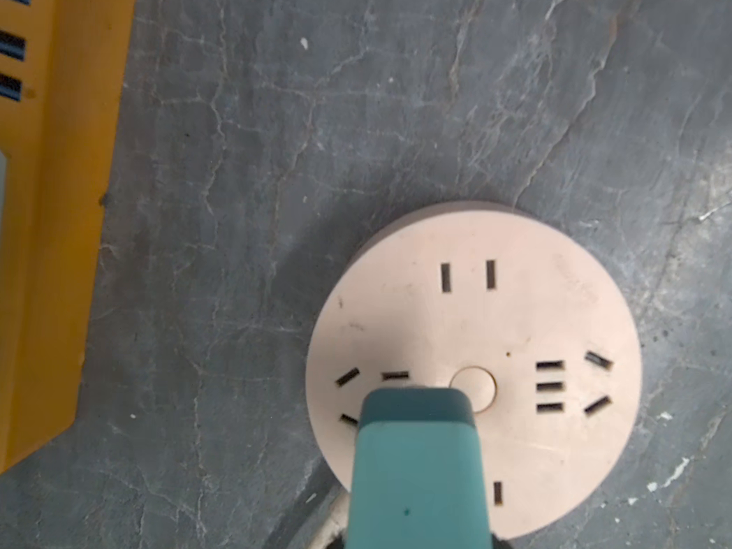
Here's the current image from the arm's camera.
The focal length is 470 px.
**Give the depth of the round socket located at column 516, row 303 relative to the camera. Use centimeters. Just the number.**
12.8

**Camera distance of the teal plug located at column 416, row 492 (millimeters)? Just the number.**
84

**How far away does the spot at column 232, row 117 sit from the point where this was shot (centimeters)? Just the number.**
15.7

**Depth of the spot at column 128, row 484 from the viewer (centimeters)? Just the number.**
18.9

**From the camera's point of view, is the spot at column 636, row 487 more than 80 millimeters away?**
Yes.

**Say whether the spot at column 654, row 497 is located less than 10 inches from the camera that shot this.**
Yes.

